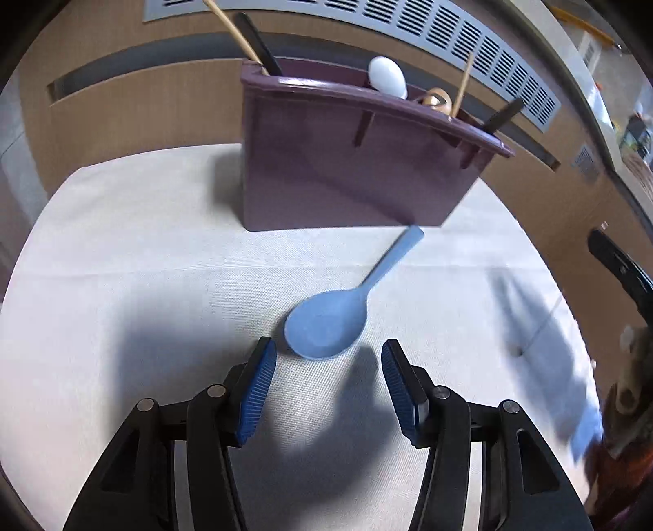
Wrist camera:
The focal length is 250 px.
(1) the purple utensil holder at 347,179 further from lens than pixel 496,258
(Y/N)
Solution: N
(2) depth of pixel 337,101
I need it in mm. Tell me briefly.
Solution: 102mm from the camera.
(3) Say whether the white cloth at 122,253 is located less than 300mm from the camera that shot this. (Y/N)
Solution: Y
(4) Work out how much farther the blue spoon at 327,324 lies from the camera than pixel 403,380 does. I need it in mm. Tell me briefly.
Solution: That's about 49mm.
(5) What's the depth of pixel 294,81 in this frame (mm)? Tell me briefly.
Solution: 86mm.
